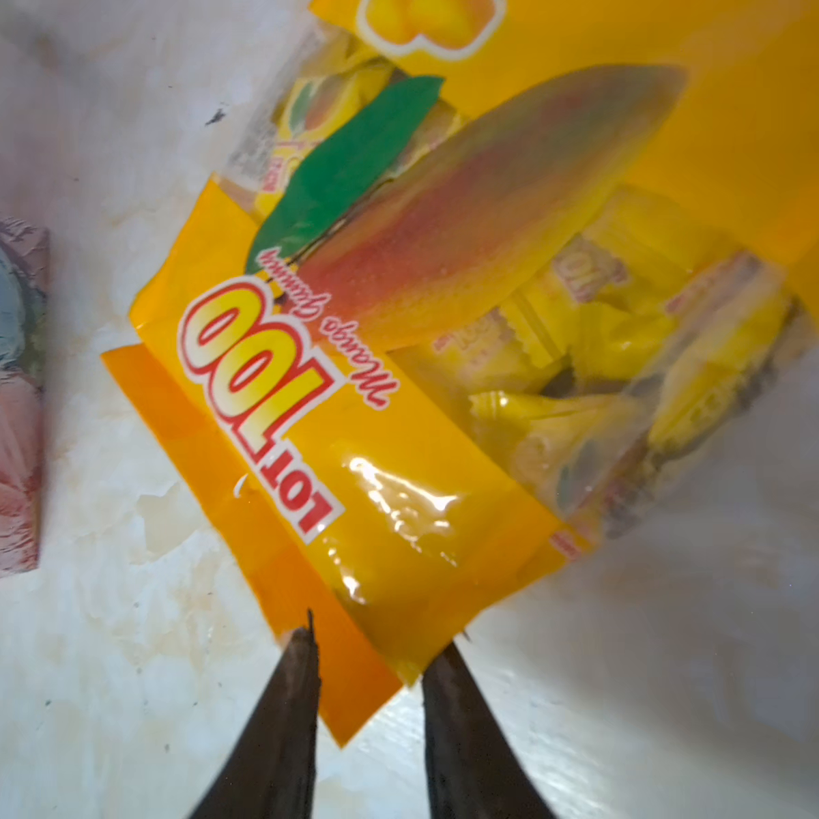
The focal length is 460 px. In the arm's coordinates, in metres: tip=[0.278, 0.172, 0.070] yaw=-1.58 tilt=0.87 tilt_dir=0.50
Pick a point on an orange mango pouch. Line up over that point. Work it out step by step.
Orange mango pouch: at (532, 223)
Where the gripper would land: (365, 648)
Offset right in the image ≈ 0.041 m
Offset up in the image ≈ 0.083 m
Image right, in the arm's axes = (cos(yaw), sin(yaw)) = (cos(-1.58), sin(-1.58)) = (-0.009, -1.000)
Image up, in the arm's axes = (-sin(yaw), cos(yaw)) = (1.000, -0.009)
Move = offset right · image right + offset up · image up = 0.041 · (-0.009, -1.000) + 0.083 · (1.000, -0.009) = (0.083, -0.042) m
New position = tip + move = (0.278, 0.172) + (0.083, -0.042) = (0.361, 0.130) m
Length of the move = √(0.083² + (-0.042)²) = 0.093 m
Lined up before moving (within 0.02 m)? 0.093 ≥ 0.02, so no
